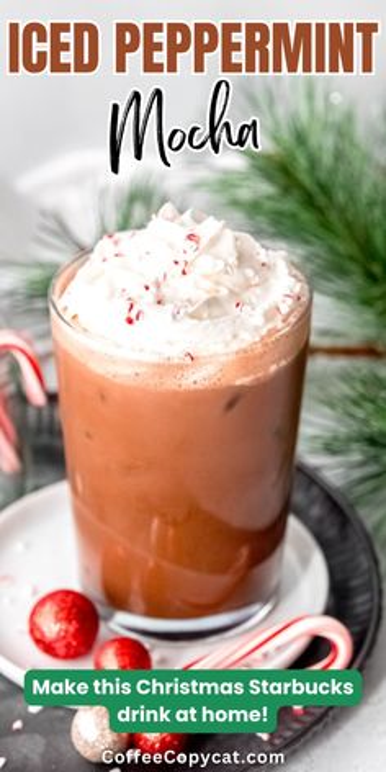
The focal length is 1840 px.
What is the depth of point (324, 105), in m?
0.802
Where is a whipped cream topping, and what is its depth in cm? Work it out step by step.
Position in the image: (180, 288)
Edge pixels: (59, 298), (305, 285)
Size in the image = sqrt((305 - 59)^2 + (298 - 285)^2) = 246 px
Actual size ≈ 8.0 cm
Depth = focal length * actual size / size in the image = 1840 * 8.0 / 246 = 59.8 cm
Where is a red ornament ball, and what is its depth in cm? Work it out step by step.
Position in the image: (64, 623)
Edge pixels: (38, 602), (92, 646)
Size in the image = sqrt((92 - 38)^2 + (646 - 602)^2) = 70 px
Actual size ≈ 2.4 cm
Depth = focal length * actual size / size in the image = 1840 * 2.4 / 70 = 63.1 cm
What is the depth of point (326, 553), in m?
0.694
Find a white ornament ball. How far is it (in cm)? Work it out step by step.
Position in the image: (95, 735)
Edge pixels: (76, 715), (121, 751)
Size in the image = sqrt((121 - 76)^2 + (751 - 715)^2) = 58 px
Actual size ≈ 1.9 cm
Depth = focal length * actual size / size in the image = 1840 * 1.9 / 58 = 60.3 cm
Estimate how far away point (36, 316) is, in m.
0.833
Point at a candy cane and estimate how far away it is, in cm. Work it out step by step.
Position in the image: (283, 640)
Edge pixels: (185, 666), (349, 635)
Size in the image = sqrt((349 - 185)^2 + (666 - 635)^2) = 167 px
Actual size ≈ 5.7 cm
Depth = focal length * actual size / size in the image = 1840 * 5.7 / 167 = 62.8 cm
